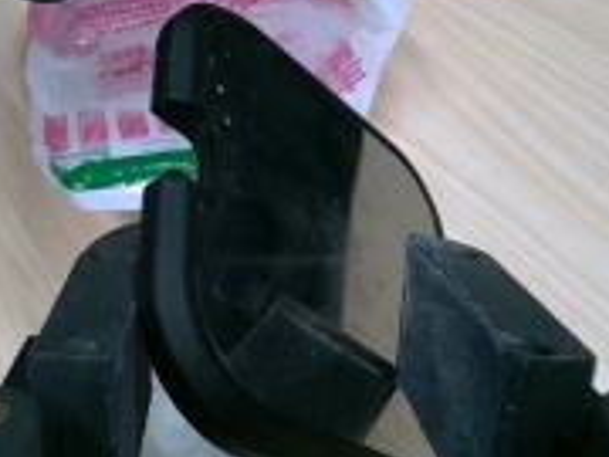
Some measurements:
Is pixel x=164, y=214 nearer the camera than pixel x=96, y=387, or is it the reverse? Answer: pixel x=96, y=387
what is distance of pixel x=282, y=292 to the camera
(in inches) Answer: 4.3
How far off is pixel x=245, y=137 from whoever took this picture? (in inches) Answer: 5.2
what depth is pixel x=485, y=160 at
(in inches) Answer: 11.3
